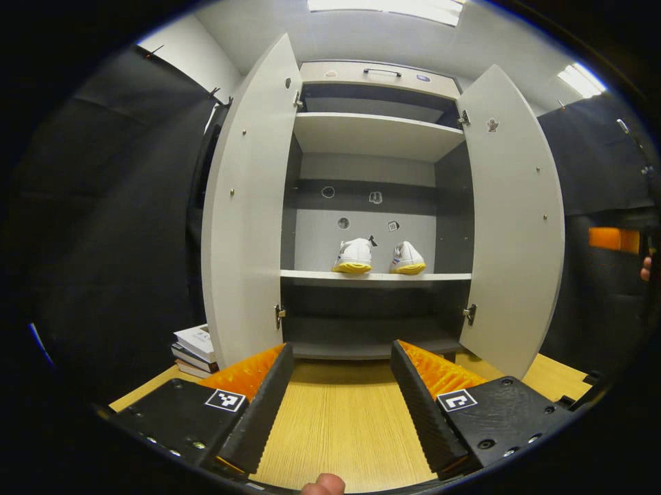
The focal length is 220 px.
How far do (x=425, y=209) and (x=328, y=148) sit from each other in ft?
1.42

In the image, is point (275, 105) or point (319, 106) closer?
point (275, 105)

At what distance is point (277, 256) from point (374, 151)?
0.52 m

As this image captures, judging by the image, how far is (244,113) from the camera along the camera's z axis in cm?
23.1

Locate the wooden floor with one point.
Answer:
(336,425)

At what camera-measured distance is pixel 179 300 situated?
2.766 feet

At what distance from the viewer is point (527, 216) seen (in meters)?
0.27

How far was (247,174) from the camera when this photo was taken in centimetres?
29.2

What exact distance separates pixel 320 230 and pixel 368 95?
1.796 ft

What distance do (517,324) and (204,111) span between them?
154.6cm

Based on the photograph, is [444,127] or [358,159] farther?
[358,159]

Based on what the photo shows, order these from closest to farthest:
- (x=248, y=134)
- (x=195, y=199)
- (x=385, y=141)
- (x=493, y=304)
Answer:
(x=248, y=134), (x=493, y=304), (x=385, y=141), (x=195, y=199)

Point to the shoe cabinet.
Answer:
[374, 133]

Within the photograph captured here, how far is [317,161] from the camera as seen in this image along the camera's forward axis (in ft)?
2.37

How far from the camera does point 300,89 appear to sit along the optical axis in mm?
473

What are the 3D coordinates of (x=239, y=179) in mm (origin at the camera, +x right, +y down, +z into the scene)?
(-125, -105, 270)

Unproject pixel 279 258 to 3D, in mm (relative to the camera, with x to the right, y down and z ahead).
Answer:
(-128, 30, 544)

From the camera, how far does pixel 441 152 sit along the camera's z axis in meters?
0.60

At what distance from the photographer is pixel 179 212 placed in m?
0.84
